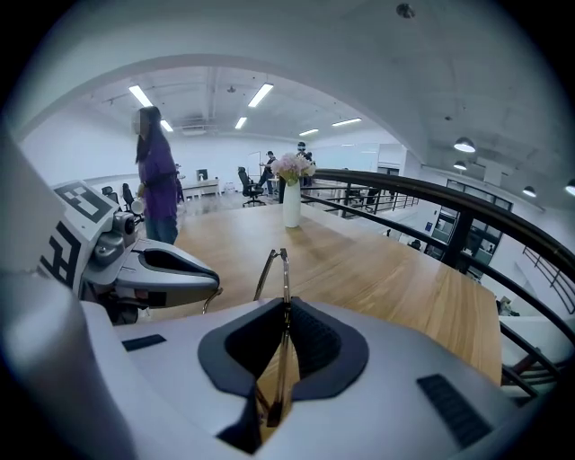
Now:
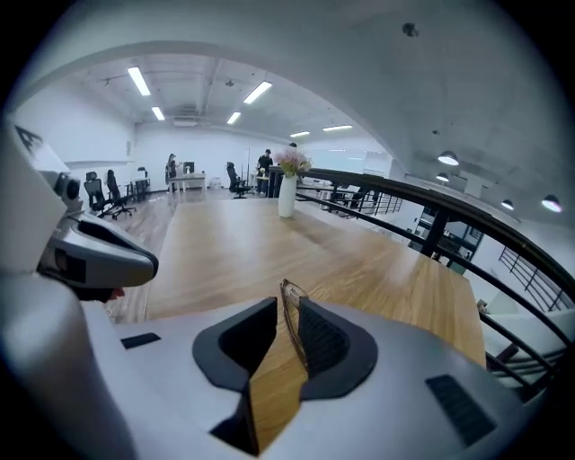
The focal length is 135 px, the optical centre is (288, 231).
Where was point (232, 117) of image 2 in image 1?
[239, 122]
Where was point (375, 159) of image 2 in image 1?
[388, 151]
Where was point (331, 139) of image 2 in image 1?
[342, 134]
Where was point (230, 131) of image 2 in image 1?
[239, 136]
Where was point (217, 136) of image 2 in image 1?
[227, 141]
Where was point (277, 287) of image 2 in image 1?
hidden
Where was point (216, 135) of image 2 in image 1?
[226, 141]
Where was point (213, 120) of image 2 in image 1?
[221, 127]
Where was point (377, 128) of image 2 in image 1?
[388, 119]
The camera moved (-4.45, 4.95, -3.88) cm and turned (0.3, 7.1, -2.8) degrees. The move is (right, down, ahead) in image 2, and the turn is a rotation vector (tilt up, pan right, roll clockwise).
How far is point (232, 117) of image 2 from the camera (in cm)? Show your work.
Match in image 1: (239, 122)
Lens distortion: too large to triangulate
Estimated depth ≈ 374.9 cm
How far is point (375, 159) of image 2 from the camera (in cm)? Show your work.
Match in image 1: (388, 151)
Lens distortion: too large to triangulate
Estimated depth ≈ 378.9 cm
